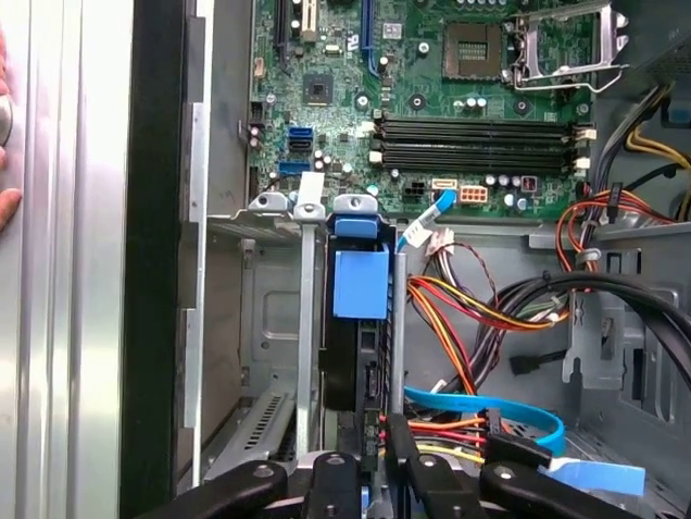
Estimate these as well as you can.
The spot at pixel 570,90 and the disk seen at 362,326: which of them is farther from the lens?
The spot at pixel 570,90.

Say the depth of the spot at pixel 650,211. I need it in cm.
About 26.3 centimeters.

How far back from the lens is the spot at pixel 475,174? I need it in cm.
About 30.5 centimeters.

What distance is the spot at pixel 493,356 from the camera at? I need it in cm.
About 25.8 centimeters.

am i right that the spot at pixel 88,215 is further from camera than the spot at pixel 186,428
Yes.

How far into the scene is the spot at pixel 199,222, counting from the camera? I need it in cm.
About 15.9 centimeters.

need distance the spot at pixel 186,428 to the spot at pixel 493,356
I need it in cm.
About 17.9 centimeters.

